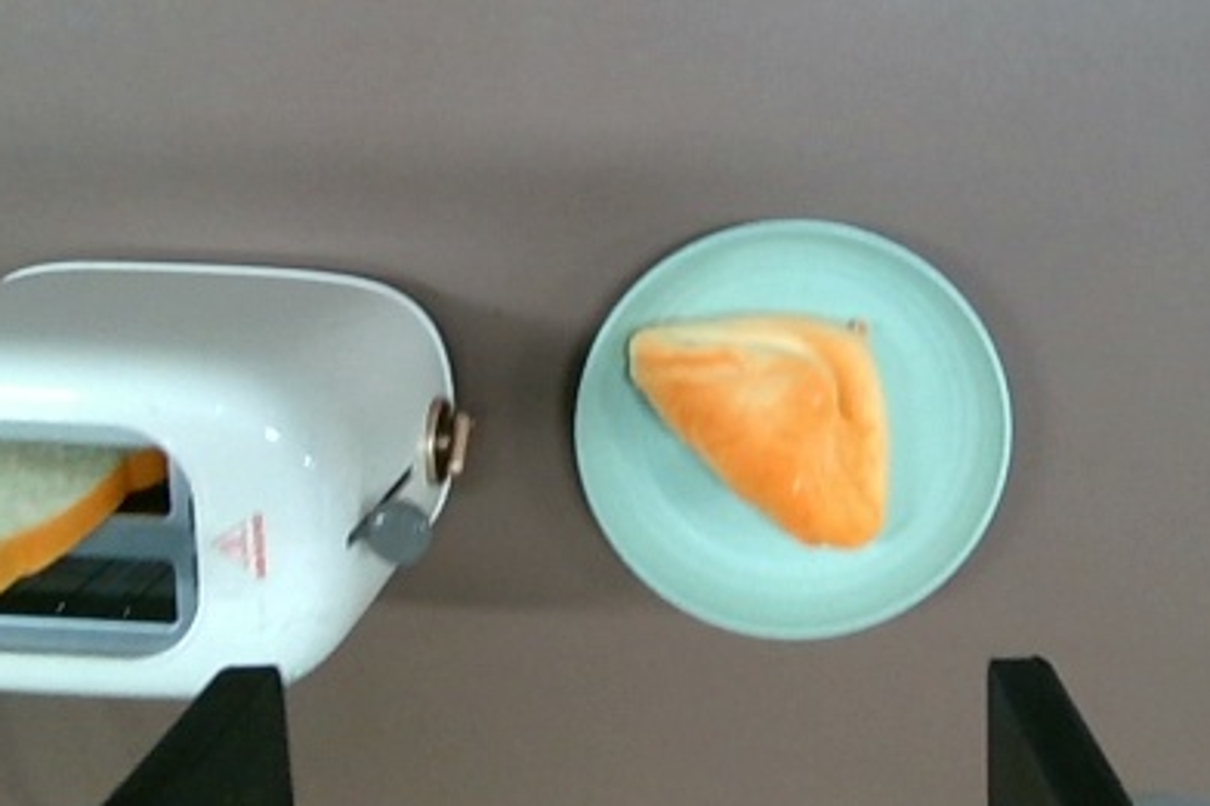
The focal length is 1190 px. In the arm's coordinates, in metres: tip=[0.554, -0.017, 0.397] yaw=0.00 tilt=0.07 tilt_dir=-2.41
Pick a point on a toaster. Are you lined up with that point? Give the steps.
Toaster: pixel (294, 390)
Going straight down, the gripper lands at: (749, 211)
Gap right in the picture: about -0.159 m
Gap up in the picture: about -0.042 m
Picture right, in the arm's axes = (cos(yaw), sin(yaw)) = (cos(0.00), sin(0.00)) = (1.000, 0.000)
Picture up, in the arm's axes = (-sin(yaw), cos(yaw)) = (0.000, 1.000)
Move = gap right * picture right + gap up * picture up = -0.159 * (1.000, 0.000) + (-0.042) * (0.000, 1.000) = (-0.159, -0.042) m
Target = tip + move = (0.554, -0.017) + (-0.159, -0.042) = (0.395, -0.059) m
Length of the move = sqrt((-0.159)^2 + (-0.042)^2) = 0.164 m
Lined up (within 0.02 m)? 0.164 >= 0.02, so no
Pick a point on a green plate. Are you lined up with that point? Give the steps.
Green plate: pixel (714, 554)
Going straight down, the gripper lands at: (749, 211)
Gap right in the picture: about -0.019 m
Gap up in the picture: about -0.165 m
Picture right, in the arm's axes = (cos(yaw), sin(yaw)) = (cos(0.00), sin(0.00)) = (1.000, 0.000)
Picture up, in the arm's axes = (-sin(yaw), cos(yaw)) = (0.000, 1.000)
Move = gap right * picture right + gap up * picture up = -0.019 * (1.000, 0.000) + (-0.165) * (0.000, 1.000) = (-0.019, -0.165) m
Target = tip + move = (0.554, -0.017) + (-0.019, -0.165) = (0.535, -0.182) m
Length of the move = sqrt((-0.019)^2 + (-0.165)^2) = 0.166 m
Lined up (within 0.02 m)? 0.166 >= 0.02, so no
